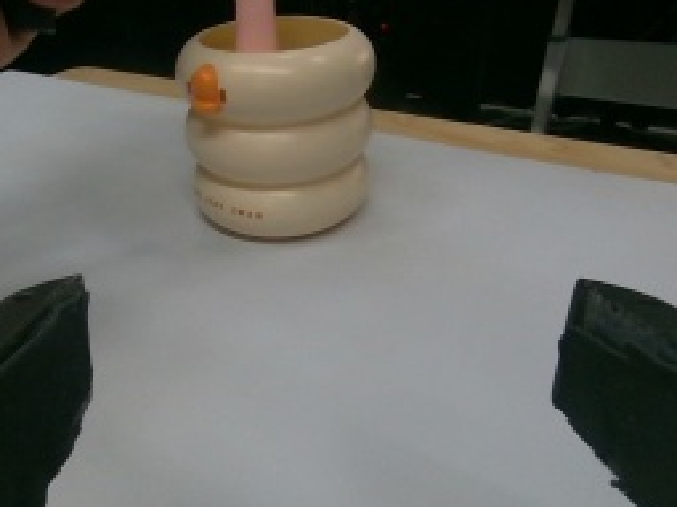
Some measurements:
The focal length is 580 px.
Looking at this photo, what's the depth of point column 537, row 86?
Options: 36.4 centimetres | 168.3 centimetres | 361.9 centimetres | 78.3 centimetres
168.3 centimetres

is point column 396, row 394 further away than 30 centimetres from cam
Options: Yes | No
No

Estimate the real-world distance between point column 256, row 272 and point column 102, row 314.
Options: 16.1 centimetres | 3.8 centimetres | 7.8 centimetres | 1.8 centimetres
7.8 centimetres

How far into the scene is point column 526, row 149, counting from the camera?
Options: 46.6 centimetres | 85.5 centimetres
46.6 centimetres

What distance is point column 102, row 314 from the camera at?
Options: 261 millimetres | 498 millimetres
261 millimetres

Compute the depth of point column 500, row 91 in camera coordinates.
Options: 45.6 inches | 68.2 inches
68.2 inches

